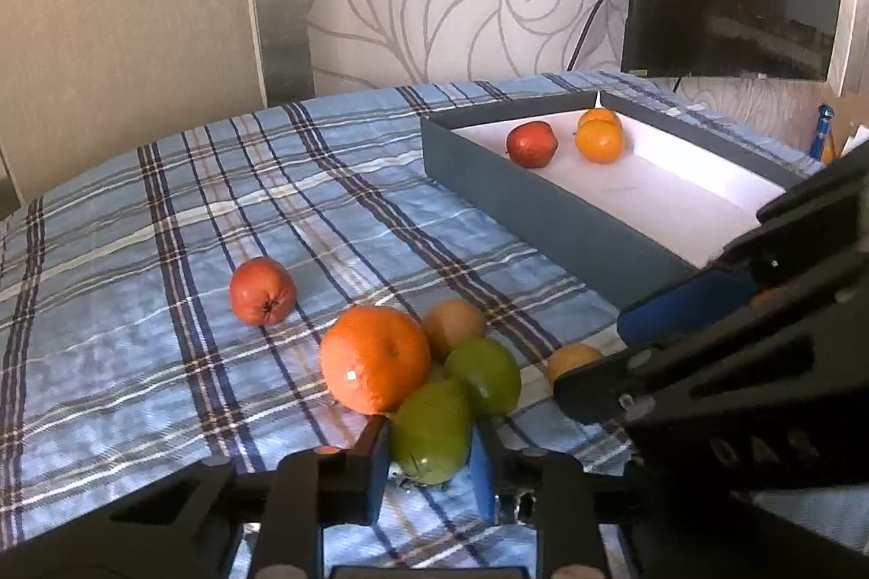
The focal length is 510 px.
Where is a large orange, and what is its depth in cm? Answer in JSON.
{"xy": [375, 357], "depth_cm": 16.7}
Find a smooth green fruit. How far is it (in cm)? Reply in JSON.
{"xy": [432, 438], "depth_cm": 14.7}
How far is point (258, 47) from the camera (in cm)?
43.2
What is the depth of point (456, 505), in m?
0.152
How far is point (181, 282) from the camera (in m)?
0.248
